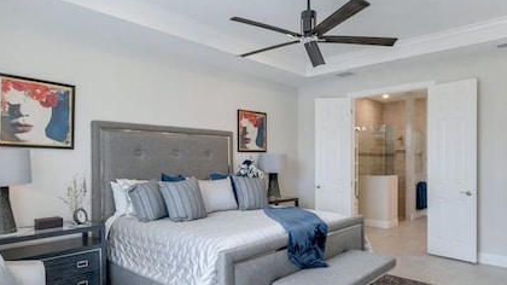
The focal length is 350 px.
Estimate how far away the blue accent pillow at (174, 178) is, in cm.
377.1
